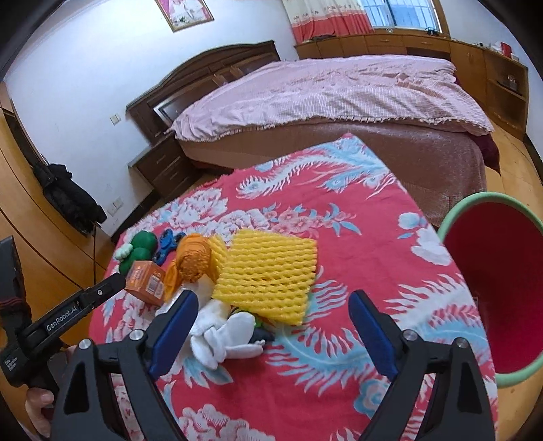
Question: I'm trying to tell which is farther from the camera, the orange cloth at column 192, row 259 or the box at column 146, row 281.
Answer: the box

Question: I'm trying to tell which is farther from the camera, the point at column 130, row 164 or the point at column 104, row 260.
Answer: the point at column 130, row 164

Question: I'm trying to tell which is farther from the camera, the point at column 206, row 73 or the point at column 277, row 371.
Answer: the point at column 206, row 73

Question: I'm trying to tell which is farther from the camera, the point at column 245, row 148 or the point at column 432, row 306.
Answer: the point at column 245, row 148

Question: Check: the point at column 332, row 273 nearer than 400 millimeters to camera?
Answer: yes

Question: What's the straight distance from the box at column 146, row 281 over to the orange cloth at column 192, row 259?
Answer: 107 millimeters

